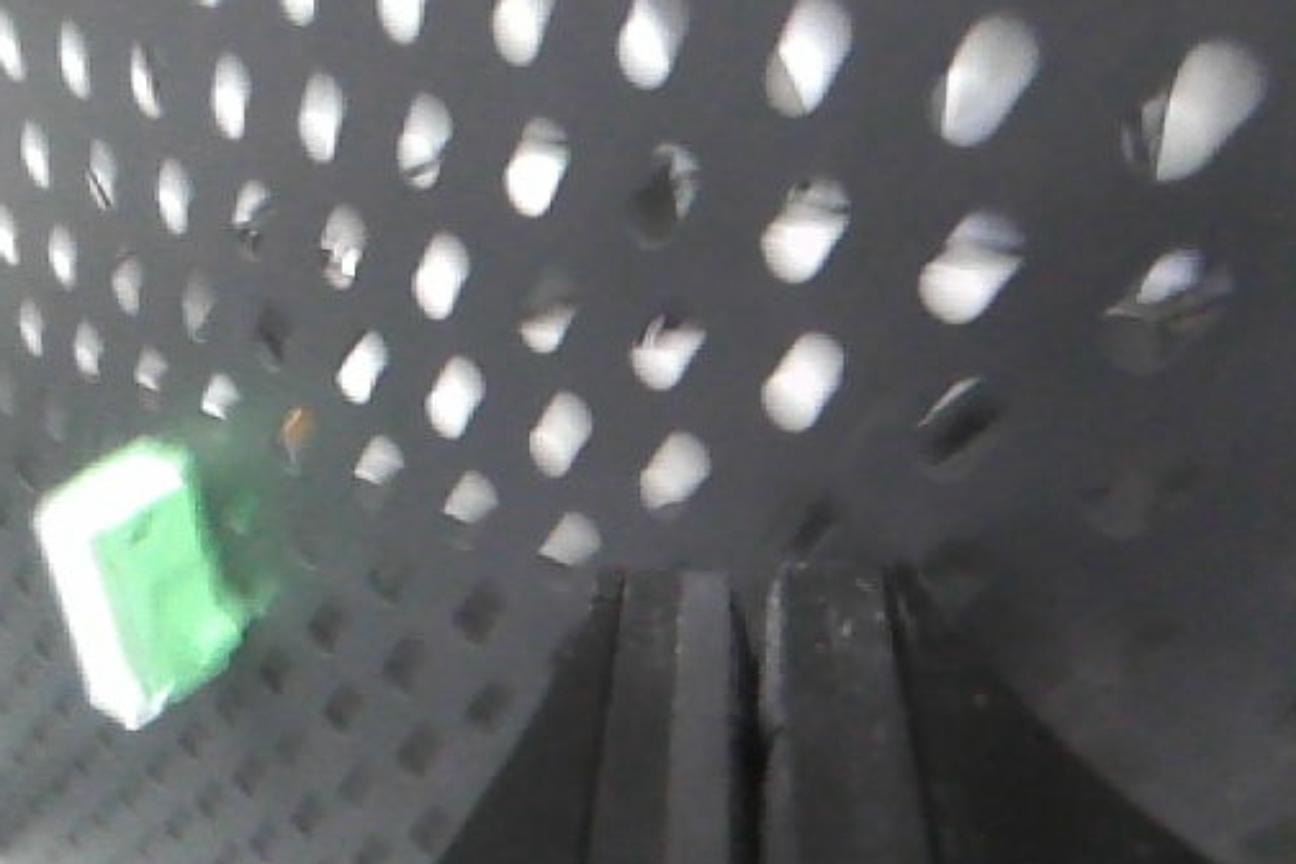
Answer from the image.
Question: Along whichever side is longest, how long is the green-and-white switch (mm)? Leave out the unit.
Answer: 38

Question: Depth to the green-and-white switch, please. Measure in mm. Leave out the unit.
Answer: 183

